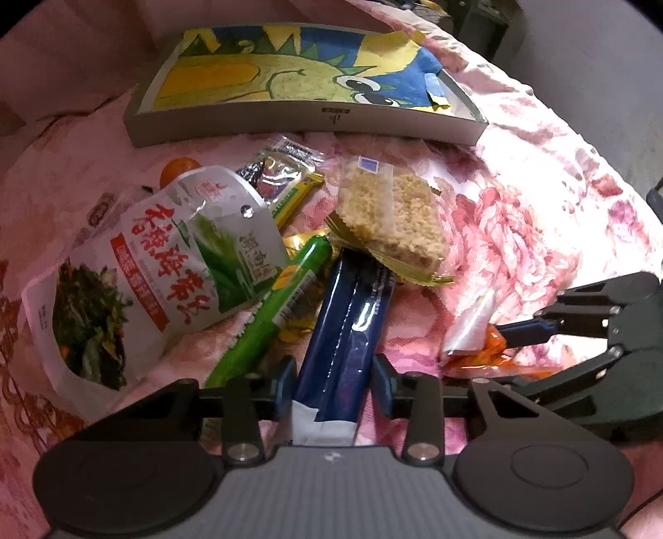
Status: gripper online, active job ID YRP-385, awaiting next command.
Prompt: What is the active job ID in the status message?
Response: The active job ID is YRP-385.

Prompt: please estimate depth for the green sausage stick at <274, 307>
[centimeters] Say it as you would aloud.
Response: sixteen centimetres

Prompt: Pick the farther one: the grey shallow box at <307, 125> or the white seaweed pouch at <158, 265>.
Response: the grey shallow box

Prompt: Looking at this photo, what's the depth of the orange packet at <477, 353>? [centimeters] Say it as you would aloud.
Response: sixteen centimetres

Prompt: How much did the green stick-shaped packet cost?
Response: Can't tell from the photo.

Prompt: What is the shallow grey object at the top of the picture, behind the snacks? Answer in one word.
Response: Box

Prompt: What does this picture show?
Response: A black and grey robot gripper reaches toward an assortment of packaged snacks on a pink floral cloth, with a shallow box holding a cartoon picture behind them and another gripper at the right.

